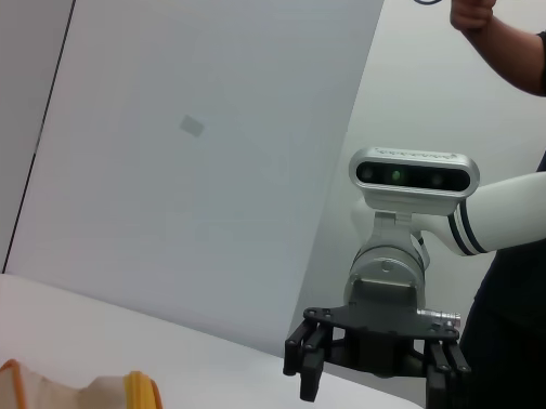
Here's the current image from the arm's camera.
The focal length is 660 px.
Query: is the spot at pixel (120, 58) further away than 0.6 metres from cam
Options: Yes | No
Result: Yes
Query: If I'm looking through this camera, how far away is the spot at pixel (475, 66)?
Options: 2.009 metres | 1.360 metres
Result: 1.360 metres
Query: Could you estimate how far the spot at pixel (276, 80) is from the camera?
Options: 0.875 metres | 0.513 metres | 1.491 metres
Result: 0.875 metres
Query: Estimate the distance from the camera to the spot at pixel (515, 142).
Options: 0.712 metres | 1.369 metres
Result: 1.369 metres
